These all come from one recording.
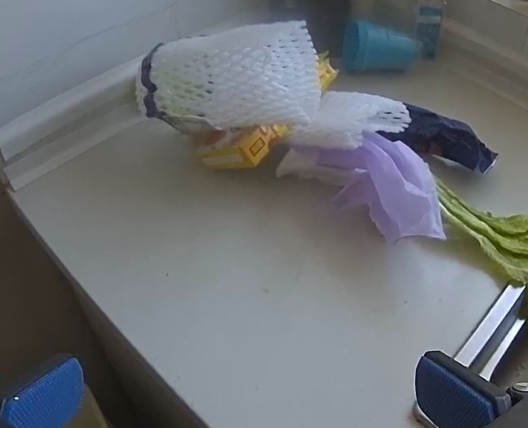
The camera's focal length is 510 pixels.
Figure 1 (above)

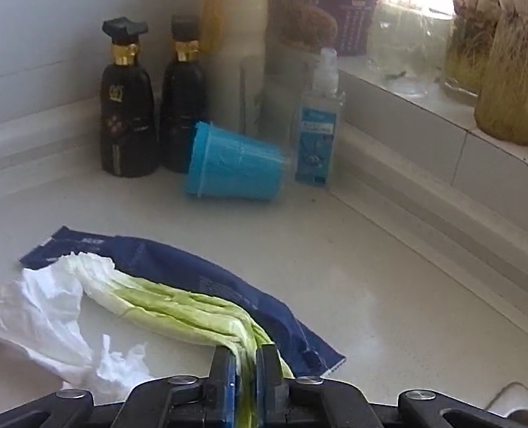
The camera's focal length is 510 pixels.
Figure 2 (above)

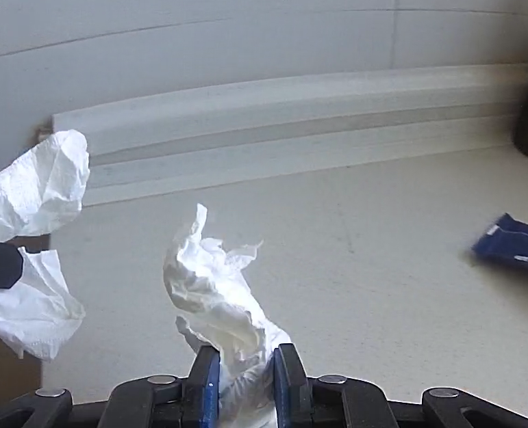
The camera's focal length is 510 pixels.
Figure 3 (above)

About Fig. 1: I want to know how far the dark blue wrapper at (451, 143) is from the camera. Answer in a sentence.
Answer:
The scene depth at the dark blue wrapper at (451, 143) is 491 mm.
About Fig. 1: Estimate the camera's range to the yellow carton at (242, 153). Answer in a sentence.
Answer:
Relative to the camera, the yellow carton at (242, 153) sits at a depth of 448 mm.
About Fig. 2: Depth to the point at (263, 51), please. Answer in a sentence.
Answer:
By my estimate, the point at (263, 51) is 499 mm from the camera.
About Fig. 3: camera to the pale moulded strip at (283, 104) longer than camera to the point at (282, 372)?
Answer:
Yes.
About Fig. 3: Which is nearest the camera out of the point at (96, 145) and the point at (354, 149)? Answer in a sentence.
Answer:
Between the point at (96, 145) and the point at (354, 149), the lens is nearest to the point at (96, 145).
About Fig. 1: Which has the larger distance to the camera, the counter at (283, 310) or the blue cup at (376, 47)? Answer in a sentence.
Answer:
Comparing how far the counter at (283, 310) and the blue cup at (376, 47) are from the camera, the farther is the blue cup.
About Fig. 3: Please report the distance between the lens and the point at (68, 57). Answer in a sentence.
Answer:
The distance between the lens and the point at (68, 57) is 301 mm.
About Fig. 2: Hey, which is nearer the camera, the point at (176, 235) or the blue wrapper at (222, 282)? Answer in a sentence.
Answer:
Of the point at (176, 235) and the blue wrapper at (222, 282), the camera is closer to the blue wrapper at (222, 282).
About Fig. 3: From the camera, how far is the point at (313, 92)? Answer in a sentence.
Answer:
The image puts the point at (313, 92) at a depth of 356 mm.
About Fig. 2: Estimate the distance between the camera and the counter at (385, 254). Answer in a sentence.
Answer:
The camera is separated from the counter at (385, 254) by 430 mm.
